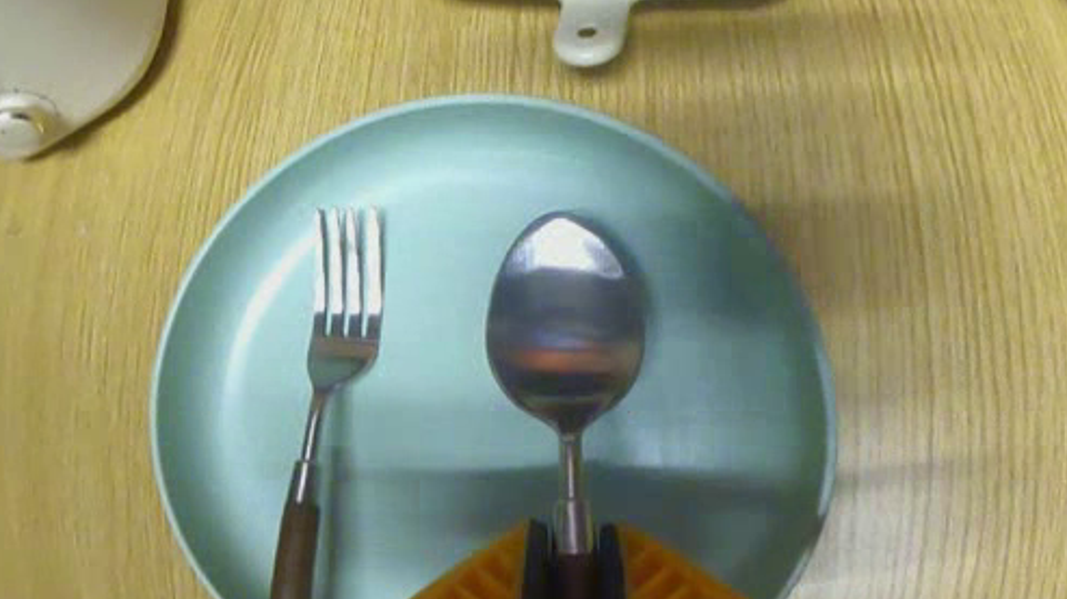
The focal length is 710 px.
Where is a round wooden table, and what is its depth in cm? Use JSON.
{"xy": [1013, 308], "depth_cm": 19.1}
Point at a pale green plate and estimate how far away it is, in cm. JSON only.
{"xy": [687, 416], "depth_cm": 19.2}
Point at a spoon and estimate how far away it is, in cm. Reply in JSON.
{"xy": [568, 329], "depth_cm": 18.1}
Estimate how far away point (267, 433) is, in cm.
21.1
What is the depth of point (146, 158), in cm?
26.5
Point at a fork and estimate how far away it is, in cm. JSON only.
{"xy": [317, 437], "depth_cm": 19.6}
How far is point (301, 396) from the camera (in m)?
0.214
